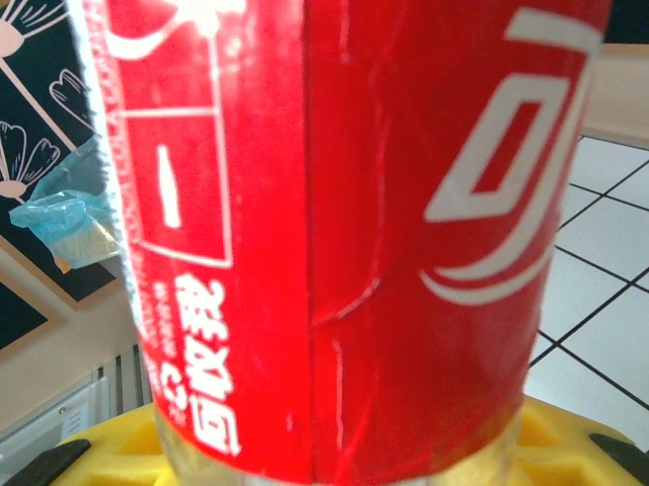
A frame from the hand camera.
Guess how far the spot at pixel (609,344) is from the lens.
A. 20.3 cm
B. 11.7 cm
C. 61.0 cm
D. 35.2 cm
D
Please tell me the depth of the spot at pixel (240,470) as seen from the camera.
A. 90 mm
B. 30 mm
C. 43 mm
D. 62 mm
D
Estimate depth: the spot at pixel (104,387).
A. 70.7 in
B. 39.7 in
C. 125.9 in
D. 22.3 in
D
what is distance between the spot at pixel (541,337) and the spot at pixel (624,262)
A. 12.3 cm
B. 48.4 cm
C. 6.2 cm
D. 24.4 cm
A
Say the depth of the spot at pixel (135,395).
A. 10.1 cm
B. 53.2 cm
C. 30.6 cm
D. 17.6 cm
B
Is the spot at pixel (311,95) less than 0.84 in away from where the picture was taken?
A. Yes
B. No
B
